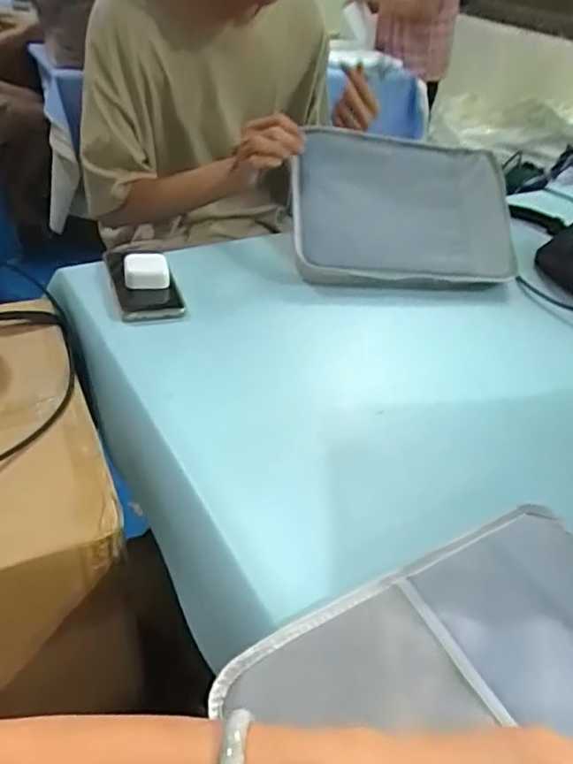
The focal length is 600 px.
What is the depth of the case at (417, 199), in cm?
84.5
